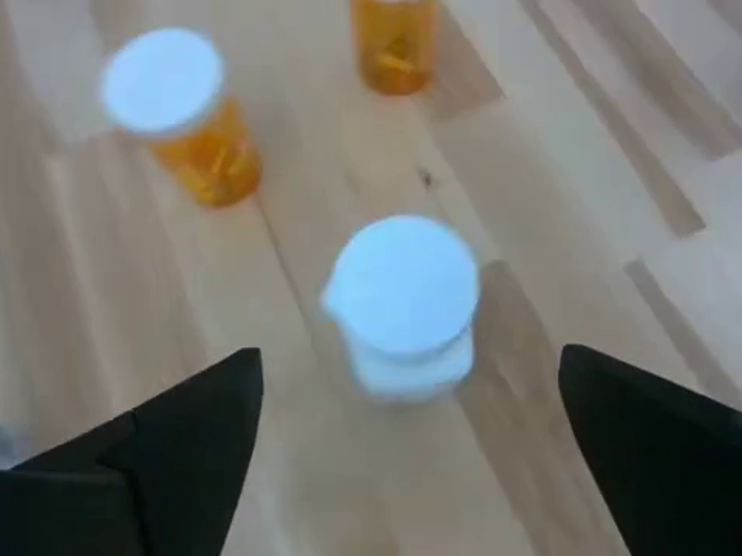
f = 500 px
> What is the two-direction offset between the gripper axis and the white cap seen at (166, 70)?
left 3.3 inches, up 2.6 inches
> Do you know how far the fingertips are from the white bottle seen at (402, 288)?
1.1 inches
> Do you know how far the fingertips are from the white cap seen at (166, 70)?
5.8 inches
